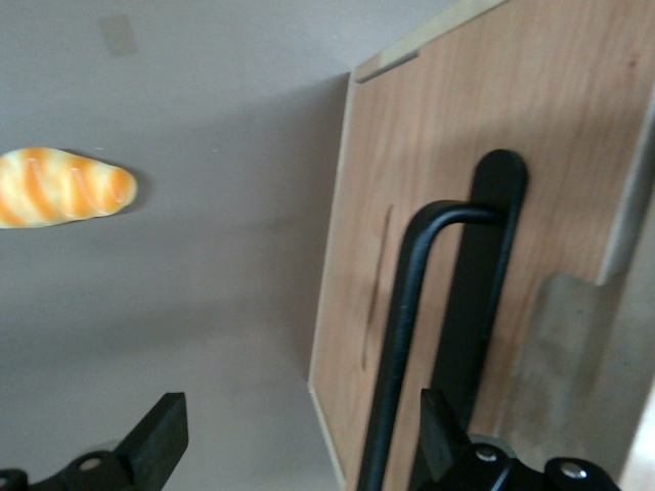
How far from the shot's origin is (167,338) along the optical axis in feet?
1.307

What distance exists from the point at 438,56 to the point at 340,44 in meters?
0.186

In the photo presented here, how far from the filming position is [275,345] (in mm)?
429

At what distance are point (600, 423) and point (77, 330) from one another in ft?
1.359

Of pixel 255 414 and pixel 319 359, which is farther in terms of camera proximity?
pixel 255 414

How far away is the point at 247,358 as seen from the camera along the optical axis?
425 mm

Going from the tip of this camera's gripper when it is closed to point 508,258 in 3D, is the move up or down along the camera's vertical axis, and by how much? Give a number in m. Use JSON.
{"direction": "up", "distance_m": 0.050}

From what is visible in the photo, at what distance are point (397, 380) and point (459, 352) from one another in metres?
0.028

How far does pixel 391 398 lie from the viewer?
0.166 metres

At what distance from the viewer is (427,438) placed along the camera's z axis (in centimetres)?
13.7

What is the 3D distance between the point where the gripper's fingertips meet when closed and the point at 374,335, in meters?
0.118

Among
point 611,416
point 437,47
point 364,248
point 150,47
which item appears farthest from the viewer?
point 150,47

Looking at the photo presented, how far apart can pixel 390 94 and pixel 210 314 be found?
0.886 feet

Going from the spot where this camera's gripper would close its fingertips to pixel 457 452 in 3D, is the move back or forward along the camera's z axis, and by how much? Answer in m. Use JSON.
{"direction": "back", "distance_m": 0.053}

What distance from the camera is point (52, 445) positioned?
0.399 metres

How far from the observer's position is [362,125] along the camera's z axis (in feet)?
1.095

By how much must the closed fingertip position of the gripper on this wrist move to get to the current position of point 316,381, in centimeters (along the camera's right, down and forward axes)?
(-0.2, 8.4, 25.5)

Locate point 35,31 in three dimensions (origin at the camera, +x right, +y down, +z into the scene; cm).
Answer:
(-23.2, -17.4, 31.2)

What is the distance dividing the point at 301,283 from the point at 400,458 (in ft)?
0.763

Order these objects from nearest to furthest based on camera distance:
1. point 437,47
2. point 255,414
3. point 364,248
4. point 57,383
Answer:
1. point 437,47
2. point 364,248
3. point 57,383
4. point 255,414

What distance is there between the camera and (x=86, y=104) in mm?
332

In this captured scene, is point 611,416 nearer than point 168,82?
Yes

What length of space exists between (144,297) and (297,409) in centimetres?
21.1

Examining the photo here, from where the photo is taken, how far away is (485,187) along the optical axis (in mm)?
156

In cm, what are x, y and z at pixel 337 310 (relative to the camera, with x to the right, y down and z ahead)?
(0.6, 5.4, 36.7)

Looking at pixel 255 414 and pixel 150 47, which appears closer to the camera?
pixel 150 47

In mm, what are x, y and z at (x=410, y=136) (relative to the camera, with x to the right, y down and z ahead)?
(49, -70, 240)
